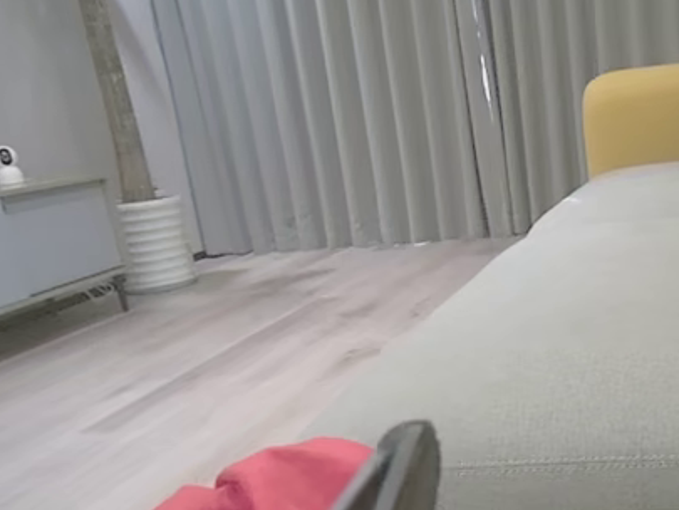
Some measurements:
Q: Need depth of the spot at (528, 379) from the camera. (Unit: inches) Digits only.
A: 29
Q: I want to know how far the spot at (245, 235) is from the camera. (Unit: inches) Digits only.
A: 177
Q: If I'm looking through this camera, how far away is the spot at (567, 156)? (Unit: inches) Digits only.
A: 149
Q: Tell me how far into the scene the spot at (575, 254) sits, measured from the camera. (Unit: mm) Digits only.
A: 1292
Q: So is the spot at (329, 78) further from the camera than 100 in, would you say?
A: Yes
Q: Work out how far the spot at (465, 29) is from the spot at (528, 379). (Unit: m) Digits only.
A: 3.34
